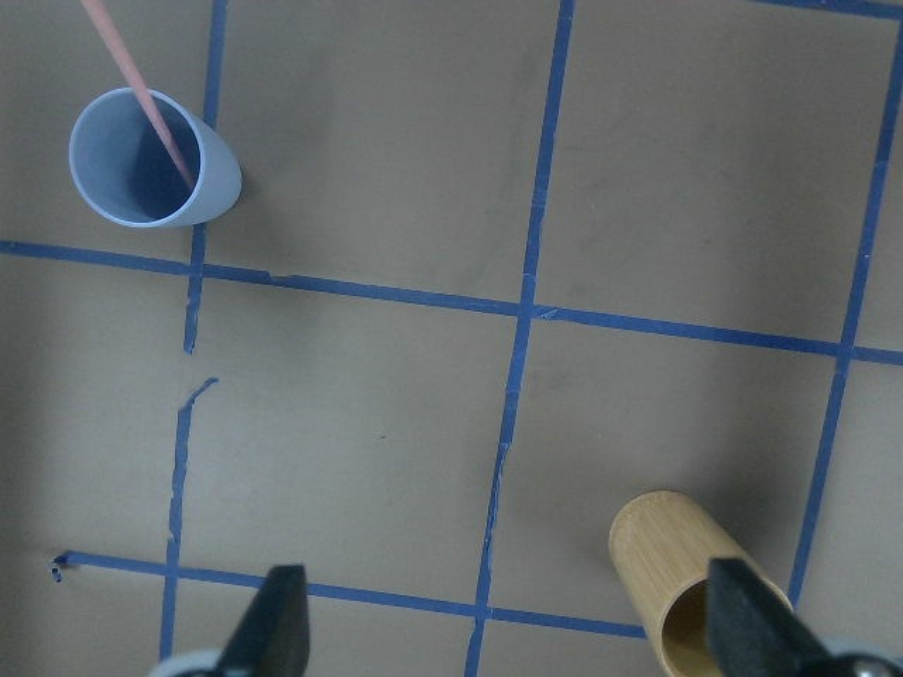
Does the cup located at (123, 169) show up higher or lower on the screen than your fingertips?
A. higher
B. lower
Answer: A.
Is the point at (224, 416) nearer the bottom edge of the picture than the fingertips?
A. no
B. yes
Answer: A.
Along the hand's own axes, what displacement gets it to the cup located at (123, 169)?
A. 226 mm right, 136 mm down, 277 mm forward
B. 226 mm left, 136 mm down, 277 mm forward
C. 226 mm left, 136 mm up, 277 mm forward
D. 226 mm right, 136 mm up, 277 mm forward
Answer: C.
